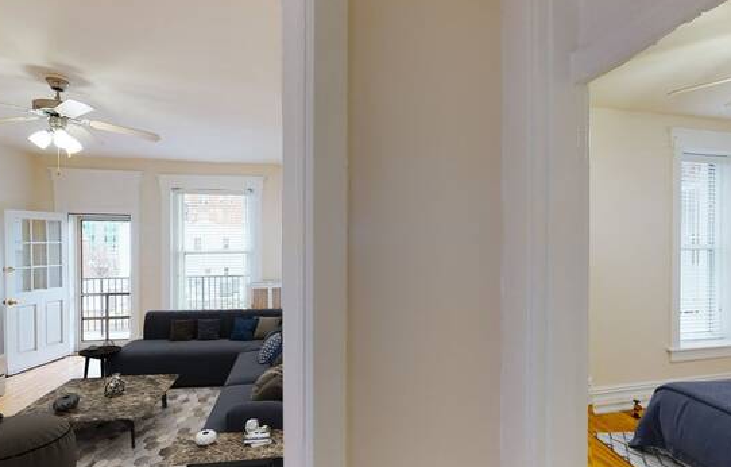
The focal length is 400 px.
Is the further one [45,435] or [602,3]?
[45,435]

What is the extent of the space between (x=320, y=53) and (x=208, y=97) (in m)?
2.83

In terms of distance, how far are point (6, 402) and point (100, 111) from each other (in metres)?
2.82

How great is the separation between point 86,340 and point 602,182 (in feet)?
21.3

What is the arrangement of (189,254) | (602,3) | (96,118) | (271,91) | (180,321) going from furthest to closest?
(189,254)
(180,321)
(96,118)
(271,91)
(602,3)

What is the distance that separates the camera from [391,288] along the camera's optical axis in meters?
0.75

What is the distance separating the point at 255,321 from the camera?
184 inches

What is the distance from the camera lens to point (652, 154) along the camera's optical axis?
3.41 meters

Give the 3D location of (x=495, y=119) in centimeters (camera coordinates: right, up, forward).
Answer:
(26, 23, 80)

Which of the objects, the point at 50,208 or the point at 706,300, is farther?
the point at 50,208

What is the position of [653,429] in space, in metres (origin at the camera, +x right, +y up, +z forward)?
(1.96, -1.34, 2.62)

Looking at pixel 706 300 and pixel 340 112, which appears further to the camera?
pixel 706 300

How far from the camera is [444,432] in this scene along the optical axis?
30.0 inches

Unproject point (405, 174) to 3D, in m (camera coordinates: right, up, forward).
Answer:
(0.08, 0.11, 0.75)

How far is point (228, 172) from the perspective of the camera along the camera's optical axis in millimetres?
5690

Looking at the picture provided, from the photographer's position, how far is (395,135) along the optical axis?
2.46ft

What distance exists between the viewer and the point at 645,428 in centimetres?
264

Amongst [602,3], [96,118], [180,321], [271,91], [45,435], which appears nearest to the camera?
[602,3]

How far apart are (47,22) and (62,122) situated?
0.98 m

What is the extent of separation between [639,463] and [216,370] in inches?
147

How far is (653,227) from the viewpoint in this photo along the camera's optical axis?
3.38 metres

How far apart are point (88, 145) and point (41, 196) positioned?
50.0 inches

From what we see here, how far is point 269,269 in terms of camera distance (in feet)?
18.9
